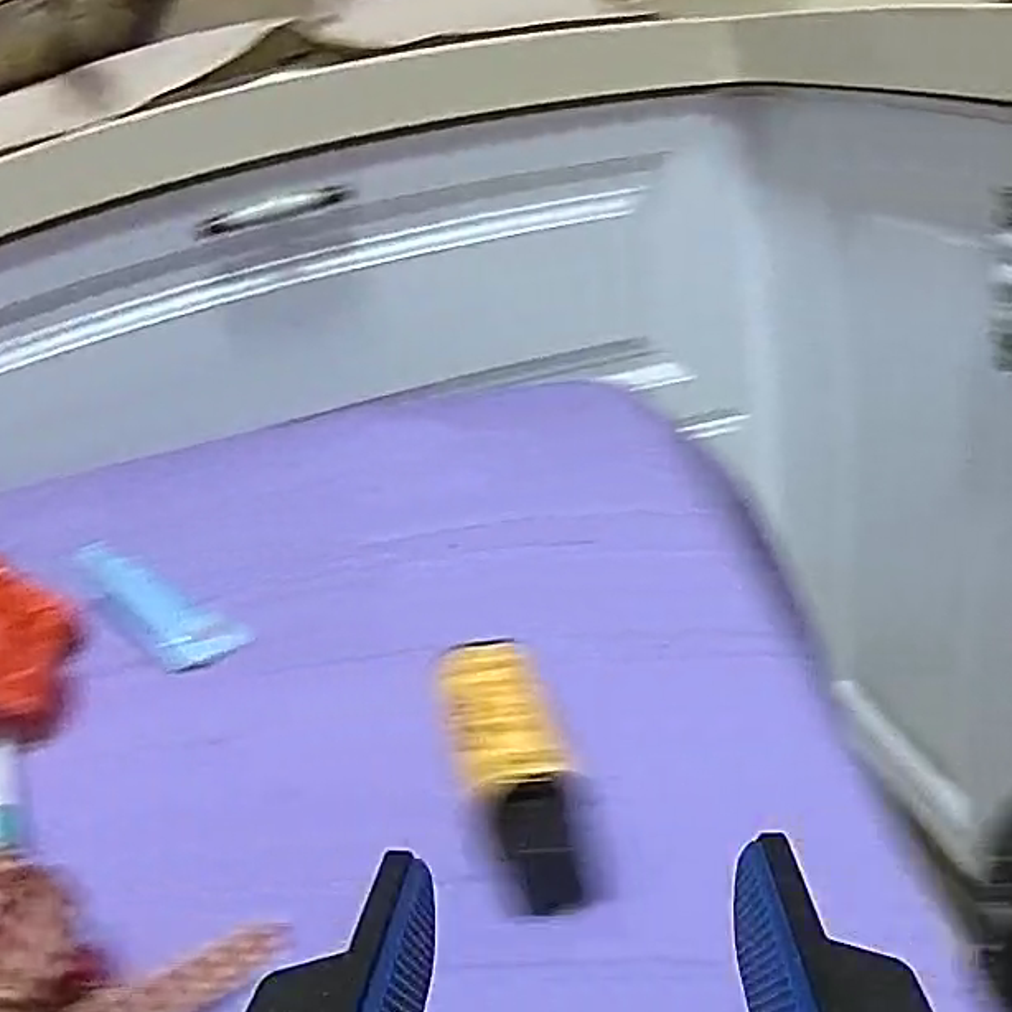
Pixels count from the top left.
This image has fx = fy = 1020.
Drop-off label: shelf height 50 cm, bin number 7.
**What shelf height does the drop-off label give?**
50 cm

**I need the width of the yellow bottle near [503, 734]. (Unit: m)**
About 0.023 meters across.

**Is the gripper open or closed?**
The gripper is open, with a wide gap between its two fingers.

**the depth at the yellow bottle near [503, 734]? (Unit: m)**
It's roughly 0.217 meters from the lens.

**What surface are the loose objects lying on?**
They are lying on a smooth purple surface with rounded corners.

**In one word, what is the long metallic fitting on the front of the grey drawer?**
Handle

